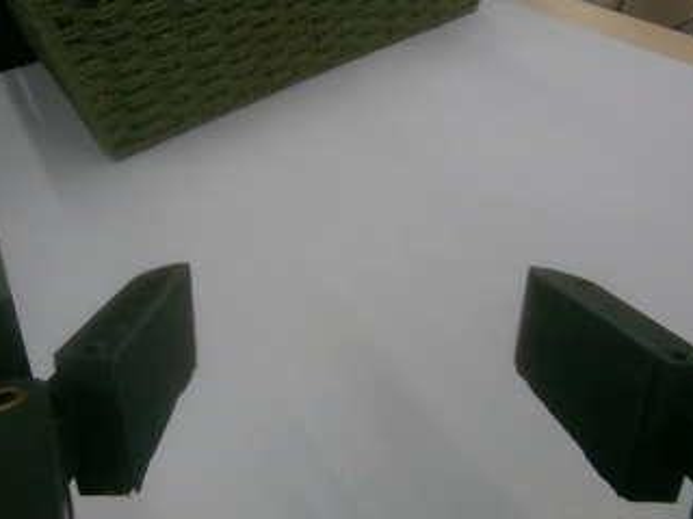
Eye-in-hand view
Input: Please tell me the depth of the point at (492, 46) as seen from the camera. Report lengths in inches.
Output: Approximately 16.6 in.
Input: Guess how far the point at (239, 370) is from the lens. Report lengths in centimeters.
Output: Approximately 22.1 cm.
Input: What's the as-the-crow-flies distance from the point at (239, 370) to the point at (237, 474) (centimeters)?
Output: Approximately 4.7 cm.
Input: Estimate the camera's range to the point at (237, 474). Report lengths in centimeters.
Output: Approximately 19.1 cm.
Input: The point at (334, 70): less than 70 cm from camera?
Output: Yes.
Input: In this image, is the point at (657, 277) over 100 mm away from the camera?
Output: Yes.
